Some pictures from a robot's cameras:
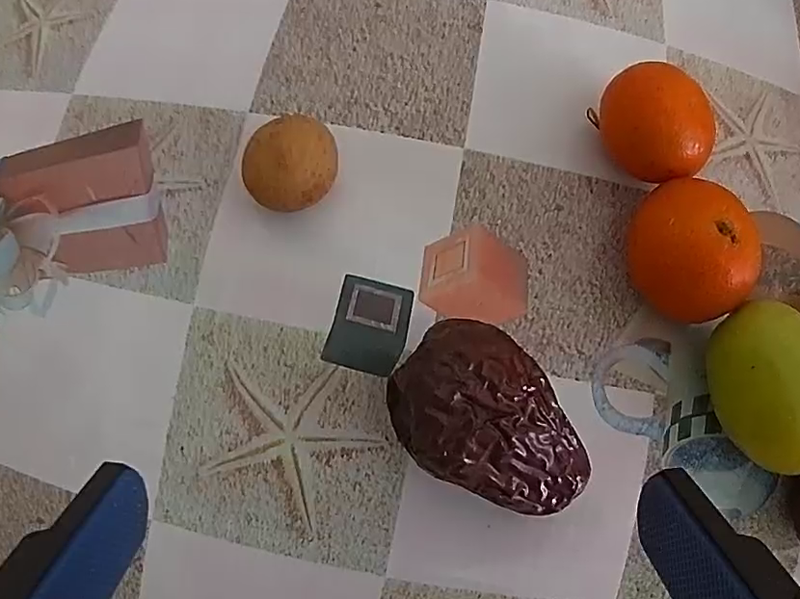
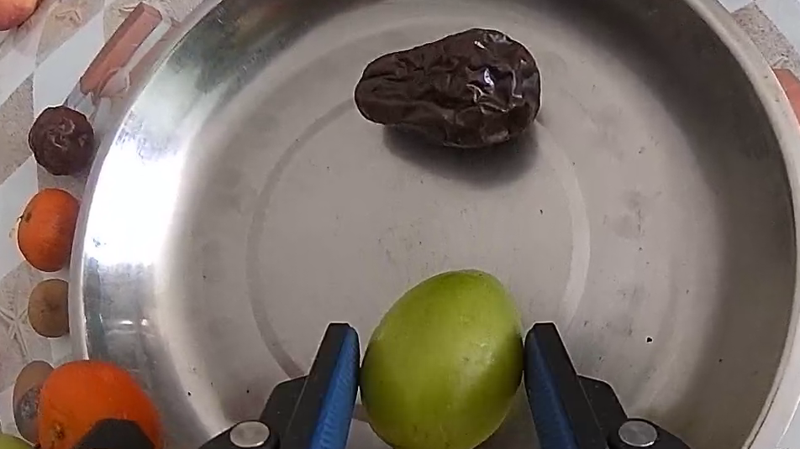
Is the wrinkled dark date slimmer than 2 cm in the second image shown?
nope
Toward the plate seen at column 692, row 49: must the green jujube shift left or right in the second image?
right
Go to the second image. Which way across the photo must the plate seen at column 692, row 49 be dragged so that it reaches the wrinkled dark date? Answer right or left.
left
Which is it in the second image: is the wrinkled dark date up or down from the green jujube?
up
